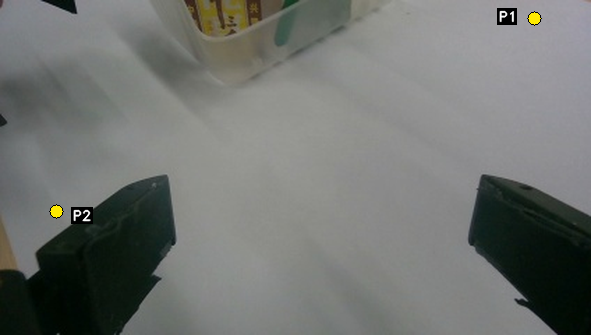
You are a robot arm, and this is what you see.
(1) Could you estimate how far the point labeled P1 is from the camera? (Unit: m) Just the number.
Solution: 0.283
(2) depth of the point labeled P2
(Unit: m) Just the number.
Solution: 0.203
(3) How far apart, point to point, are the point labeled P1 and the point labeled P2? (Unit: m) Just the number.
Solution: 0.431
